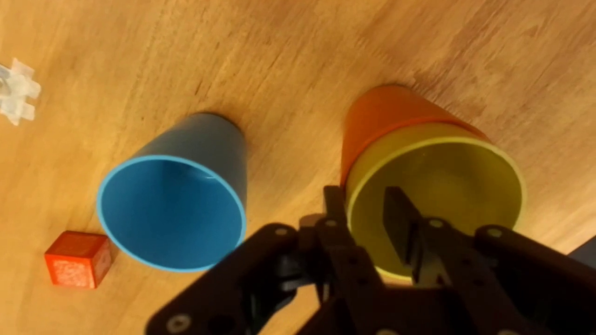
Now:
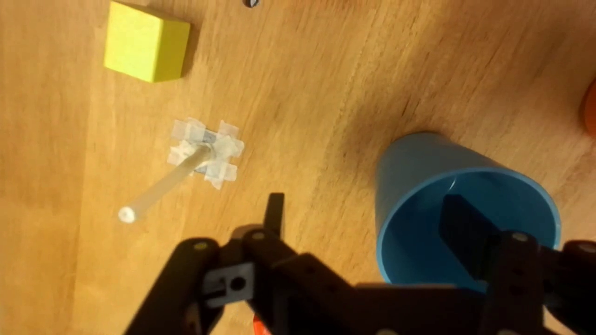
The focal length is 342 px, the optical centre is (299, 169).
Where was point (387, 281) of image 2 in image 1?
[110, 237]
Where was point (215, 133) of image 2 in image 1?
[8, 69]
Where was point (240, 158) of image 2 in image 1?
[38, 100]
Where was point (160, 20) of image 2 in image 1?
out of view
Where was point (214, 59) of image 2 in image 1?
out of view
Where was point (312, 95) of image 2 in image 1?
[108, 55]
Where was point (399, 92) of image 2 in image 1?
[192, 73]
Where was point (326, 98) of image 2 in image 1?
[122, 62]
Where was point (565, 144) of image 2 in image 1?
[332, 149]
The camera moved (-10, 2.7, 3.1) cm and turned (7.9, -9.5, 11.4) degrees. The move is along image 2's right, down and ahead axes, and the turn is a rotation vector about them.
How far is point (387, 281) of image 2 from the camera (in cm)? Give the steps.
Same point in image 1: (110, 237)
Lens distortion: small
Corrected for the turn = (110, 237) rotated by (-7.9, 9.5, -11.4) degrees = (193, 311)
Disparity in x = 193 - 387 = -194 px
Pixels from centre = 193 - 299 = -106 px
Depth = (focal length × move right - pixels from centre × move ahead) / disparity = (342 × (-10) - (-106) × 3.1) / (-194) = (-3420 - (-328.6)) / (-194) = -3091.4 / (-194) = 15.9 cm
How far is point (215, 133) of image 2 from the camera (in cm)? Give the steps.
Same point in image 1: (8, 69)
Lens distortion: small
Corrected for the turn = (8, 69) rotated by (-7.9, 9.5, -11.4) degrees = (91, 173)
Disparity in x = 91 - 215 = -124 px
Pixels from centre = 91 - 299 = -208 px
Depth = (focal length × move right - pixels from centre × move ahead) / disparity = (342 × (-10) - (-208) × 3.1) / (-124) = (-3420 - (-644.8)) / (-124) = -2775.2 / (-124) = 22.4 cm
